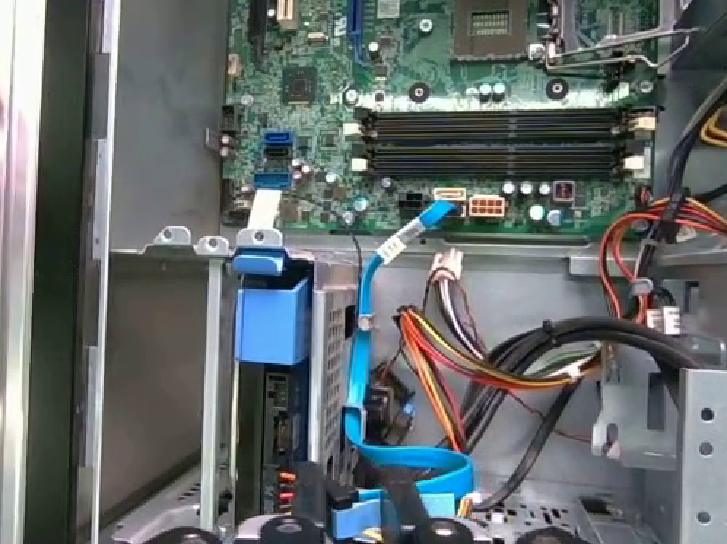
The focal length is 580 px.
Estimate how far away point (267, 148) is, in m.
0.35
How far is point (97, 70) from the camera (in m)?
0.21
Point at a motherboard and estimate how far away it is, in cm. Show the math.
Position in the image: (464, 57)
Endpoints: (227, 72), (659, 72)
Size in the image = 659 - 227 = 432 px
Actual size: about 24.2 cm
Distance = focal length * actual size / size in the image = 580 * 24.2 / 432 = 32.5 cm
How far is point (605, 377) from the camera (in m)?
0.27
